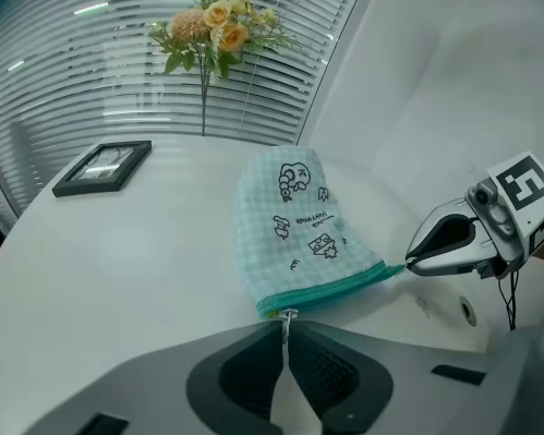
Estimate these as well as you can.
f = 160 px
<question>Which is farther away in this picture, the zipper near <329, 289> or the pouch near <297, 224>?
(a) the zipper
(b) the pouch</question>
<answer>(b)</answer>
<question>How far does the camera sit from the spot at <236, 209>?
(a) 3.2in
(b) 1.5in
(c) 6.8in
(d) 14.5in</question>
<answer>(c)</answer>
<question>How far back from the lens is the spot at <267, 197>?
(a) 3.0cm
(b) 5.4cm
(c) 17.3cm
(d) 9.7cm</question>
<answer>(c)</answer>
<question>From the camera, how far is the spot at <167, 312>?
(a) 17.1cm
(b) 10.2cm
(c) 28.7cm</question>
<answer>(b)</answer>
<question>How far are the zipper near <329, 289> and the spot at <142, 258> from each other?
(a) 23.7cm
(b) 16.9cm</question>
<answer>(b)</answer>
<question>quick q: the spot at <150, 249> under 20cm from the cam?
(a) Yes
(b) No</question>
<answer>(a)</answer>
